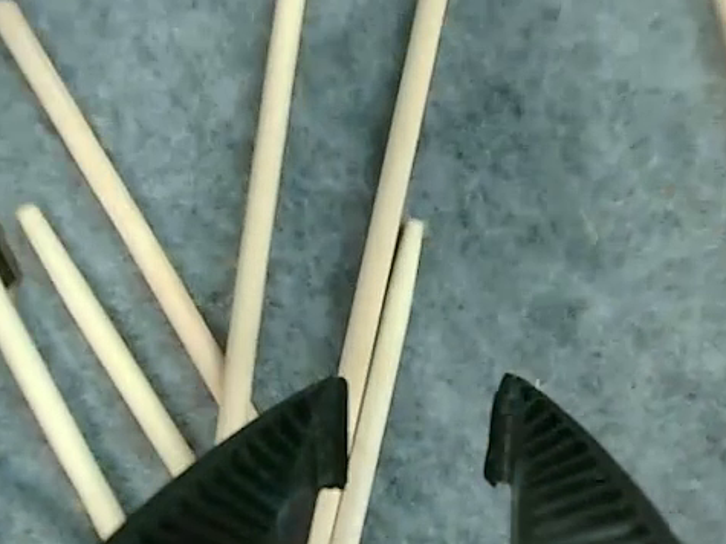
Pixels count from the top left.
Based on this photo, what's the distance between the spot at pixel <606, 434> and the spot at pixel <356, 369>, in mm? Just about 54 mm.
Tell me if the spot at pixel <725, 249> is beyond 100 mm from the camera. Yep.
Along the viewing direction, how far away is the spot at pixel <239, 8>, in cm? Maybe 14.4 cm.
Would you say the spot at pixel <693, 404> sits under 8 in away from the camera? Yep.
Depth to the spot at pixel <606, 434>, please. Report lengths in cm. Close to 14.2 cm.
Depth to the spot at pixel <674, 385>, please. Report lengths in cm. I'd estimate 14.1 cm.
